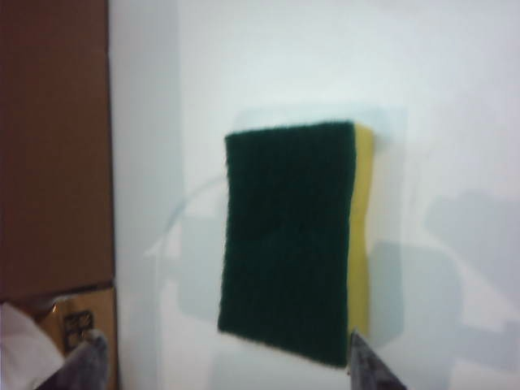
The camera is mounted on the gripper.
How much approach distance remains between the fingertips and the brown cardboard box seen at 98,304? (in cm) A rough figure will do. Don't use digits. Thirteen centimetres.
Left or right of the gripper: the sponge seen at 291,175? Right.
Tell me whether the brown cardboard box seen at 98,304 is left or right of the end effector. Left.
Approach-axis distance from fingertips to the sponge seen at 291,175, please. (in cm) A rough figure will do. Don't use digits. Nine centimetres.
